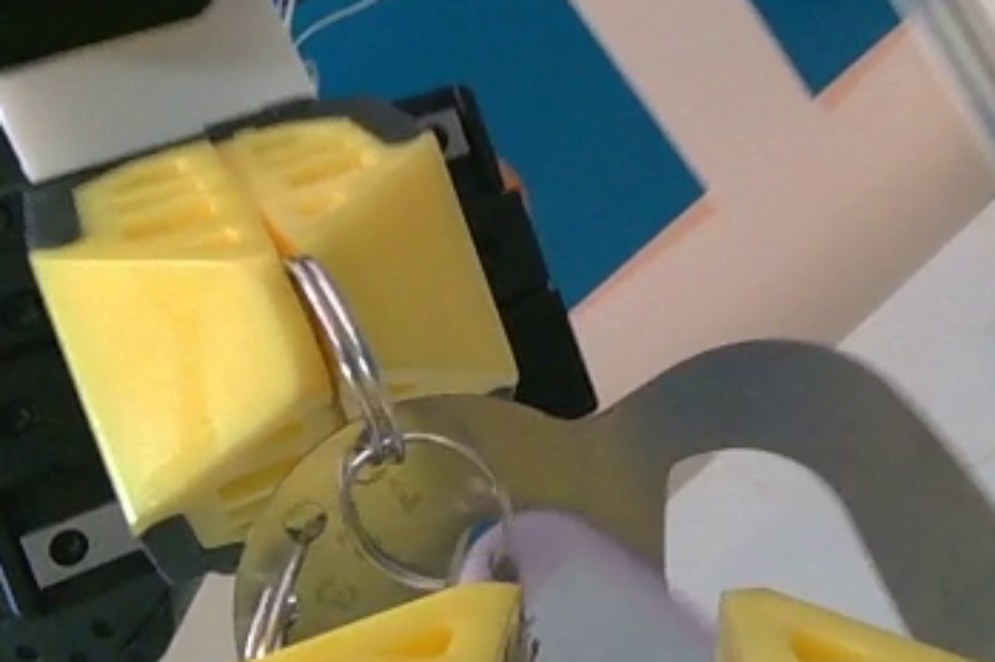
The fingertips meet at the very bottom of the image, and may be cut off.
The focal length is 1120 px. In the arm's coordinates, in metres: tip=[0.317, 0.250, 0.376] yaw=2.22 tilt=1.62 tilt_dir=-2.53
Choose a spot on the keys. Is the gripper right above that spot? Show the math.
Keys: at (386, 509)
Going straight down, the gripper lands: below the image
Gap right in the image ≈ -0.029 m
Gap up in the image ≈ 0.032 m
Image right, in the arm's axes = (cos(yaw), sin(yaw)) = (cos(2.22), sin(2.22)) = (-0.605, 0.797)
Image up, in the arm's axes = (-sin(yaw), cos(yaw)) = (-0.797, -0.605)
Move = gap right × image right + gap up × image up = -0.029 × (-0.605, 0.797) + 0.032 × (-0.797, -0.605) = (-0.008, -0.042) m
Target = tip + move = (0.317, 0.250) + (-0.008, -0.042) = (0.309, 0.208) m
Distance to move = √((-0.008)² + (-0.042)²) = 0.043 m
Lined up (within 0.02 m)? 0.043 ≥ 0.02, so no
